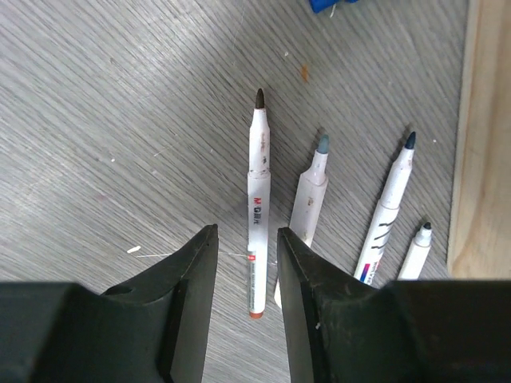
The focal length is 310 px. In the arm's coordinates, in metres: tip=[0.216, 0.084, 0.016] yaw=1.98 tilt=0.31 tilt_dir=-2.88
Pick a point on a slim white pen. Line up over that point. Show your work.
Slim white pen: at (258, 177)
Going straight down, the gripper lands at: (246, 229)
Offset right in the picture ≈ 0.006 m
Offset up in the picture ≈ 0.030 m
Picture right, in the arm's axes = (cos(yaw), sin(yaw)) = (cos(1.98), sin(1.98)) = (-0.398, 0.917)
Picture up, in the arm's axes = (-sin(yaw), cos(yaw)) = (-0.917, -0.398)
Move = offset right × picture right + offset up × picture up = 0.006 × (-0.398, 0.917) + 0.030 × (-0.917, -0.398) = (-0.030, -0.006) m
Target = tip + move = (0.216, 0.084) + (-0.030, -0.006) = (0.186, 0.078) m
Length of the move = √((-0.030)² + (-0.006)²) = 0.031 m
Lined up before moving (within 0.02 m)? 0.031 ≥ 0.02, so no
